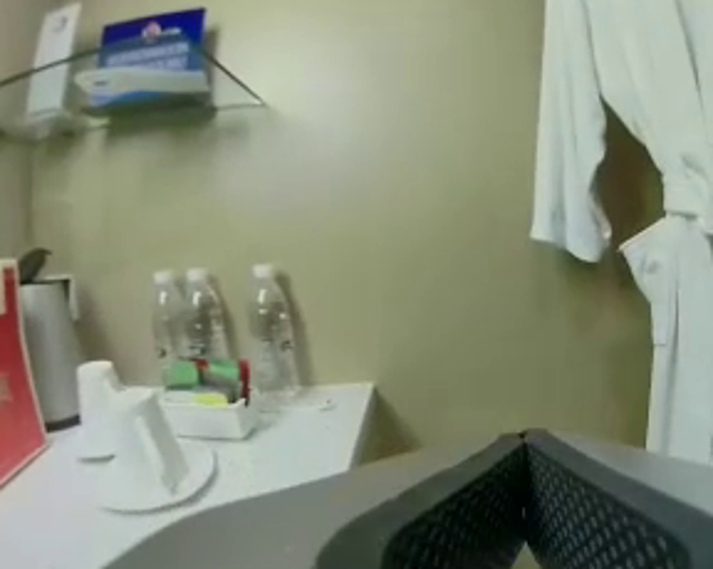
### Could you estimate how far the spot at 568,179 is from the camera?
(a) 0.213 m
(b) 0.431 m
b

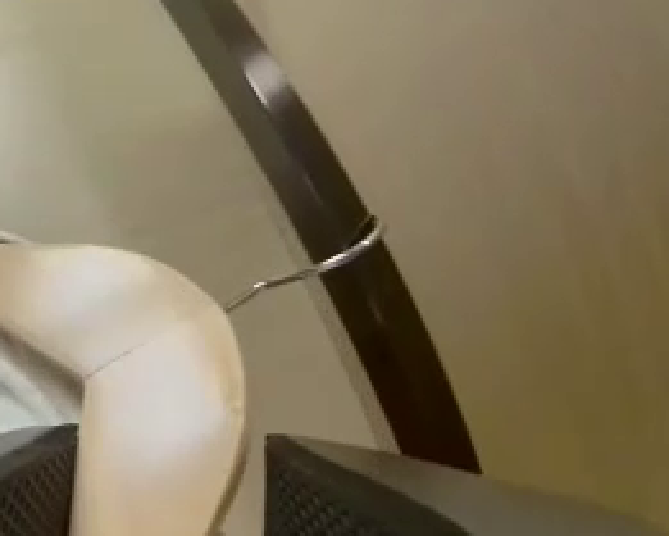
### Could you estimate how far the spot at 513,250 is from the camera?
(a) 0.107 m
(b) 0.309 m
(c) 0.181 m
b

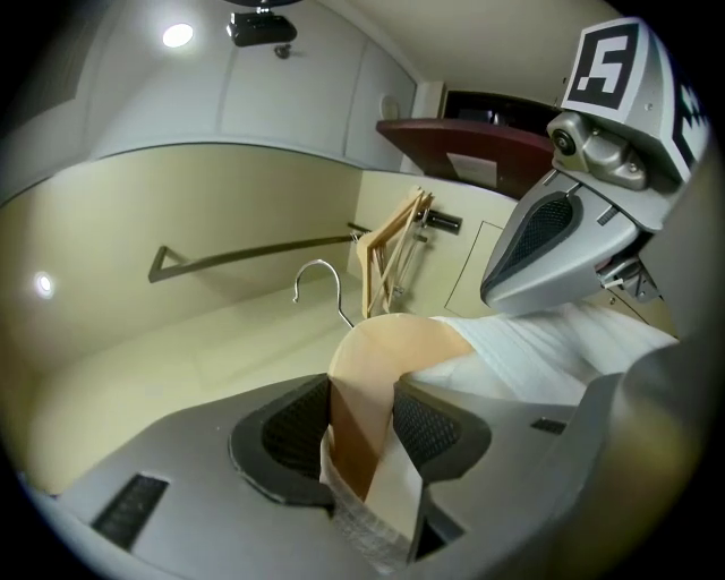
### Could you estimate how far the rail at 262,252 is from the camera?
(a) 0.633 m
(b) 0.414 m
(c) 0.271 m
b

